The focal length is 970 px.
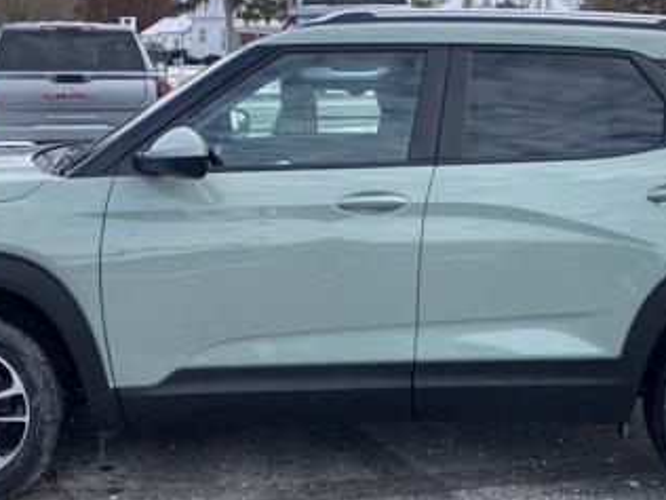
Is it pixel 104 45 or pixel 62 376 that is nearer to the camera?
pixel 62 376

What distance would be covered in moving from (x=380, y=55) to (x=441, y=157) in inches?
17.8

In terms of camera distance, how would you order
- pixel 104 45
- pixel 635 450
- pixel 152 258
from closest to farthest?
pixel 152 258
pixel 635 450
pixel 104 45

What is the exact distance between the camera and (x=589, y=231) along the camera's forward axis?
3.37 metres

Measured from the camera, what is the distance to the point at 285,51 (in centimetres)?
351

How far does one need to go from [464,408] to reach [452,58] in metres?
1.27

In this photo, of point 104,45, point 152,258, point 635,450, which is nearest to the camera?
point 152,258

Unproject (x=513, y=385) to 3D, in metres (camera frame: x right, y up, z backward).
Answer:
(0.65, -0.48, -3.47)

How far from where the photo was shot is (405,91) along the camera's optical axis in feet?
11.4

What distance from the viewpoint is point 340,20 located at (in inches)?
142

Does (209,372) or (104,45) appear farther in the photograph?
(104,45)

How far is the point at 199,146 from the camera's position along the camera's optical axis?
324cm

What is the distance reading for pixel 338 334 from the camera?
3425mm

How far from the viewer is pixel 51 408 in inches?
137

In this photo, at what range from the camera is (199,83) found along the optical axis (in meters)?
3.49

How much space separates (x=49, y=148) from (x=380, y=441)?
2.00 metres

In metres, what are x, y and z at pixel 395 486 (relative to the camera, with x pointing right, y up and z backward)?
(0.24, -0.92, -3.78)

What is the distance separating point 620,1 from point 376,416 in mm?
55587

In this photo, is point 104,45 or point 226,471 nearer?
point 226,471

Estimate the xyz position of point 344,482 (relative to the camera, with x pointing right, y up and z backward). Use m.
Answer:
(0.05, -0.91, -3.82)

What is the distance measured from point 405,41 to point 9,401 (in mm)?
1940

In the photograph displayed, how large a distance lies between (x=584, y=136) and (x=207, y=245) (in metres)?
1.41

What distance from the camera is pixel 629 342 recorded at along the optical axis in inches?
136
